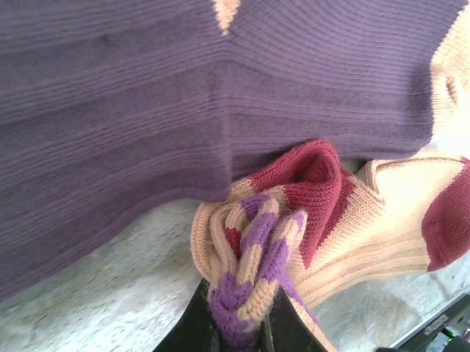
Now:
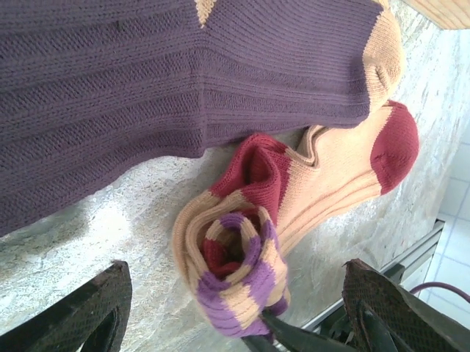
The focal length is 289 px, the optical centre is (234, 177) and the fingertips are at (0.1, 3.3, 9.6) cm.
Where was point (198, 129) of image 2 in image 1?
[222, 166]
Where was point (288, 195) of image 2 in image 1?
[338, 231]
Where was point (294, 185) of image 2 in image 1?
[351, 220]
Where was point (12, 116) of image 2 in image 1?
out of view
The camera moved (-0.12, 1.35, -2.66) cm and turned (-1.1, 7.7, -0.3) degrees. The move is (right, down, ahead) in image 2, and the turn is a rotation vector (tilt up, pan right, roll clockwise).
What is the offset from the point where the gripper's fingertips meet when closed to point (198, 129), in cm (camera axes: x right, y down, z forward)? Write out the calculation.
Match in image 1: (222, 166)
Lens distortion: small
Without the rotation = (222, 166) rotated by (1.1, -7.7, 0.3) degrees = (183, 160)
Shift in y = 160 − 129 = 31 px
Pixels from centre = 160 − 177 = -17 px
Depth = (focal length × move down − pixels from centre × move ahead) ÷ shift = (289 × 1.35 − (-17) × (-2.66)) ÷ 31 = (390.15 − 45.22) ÷ 31 = 344.93 ÷ 31 = 11.1 cm
Right of the camera = (x − centre x) × depth ÷ focal length = (198 − 234) × 11.1 ÷ 289 = -1.4 cm
Down from the camera = (y − centre y) × depth ÷ focal length = (129 − 177) × 11.1 ÷ 289 = -1.8 cm
From the fingertips = (right, down, depth) − fingertips = (-1.4, -1.8, 11.1) − (0.1, 3.3, 9.6) = (-1.5, -5.1, 1.5) cm
Between the fingers? no
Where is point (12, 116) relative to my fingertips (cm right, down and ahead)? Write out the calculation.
Match in image 1: out of view, so can't triangulate
Depth ≈ 7.8 cm
Right of the camera = (x − centre x) × depth ÷ focal length = (12 − 234) × 7.8 ÷ 289 = -6.0 cm
Down from the camera = (y − centre y) × depth ÷ focal length = (116 − 177) × 7.8 ÷ 289 = -1.6 cm
From the fingertips = (right, down, depth) − fingertips = (-6.0, -1.6, 7.8) − (0.1, 3.3, 9.6) = (-6.1, -4.9, -1.8) cm
Between the fingers? no
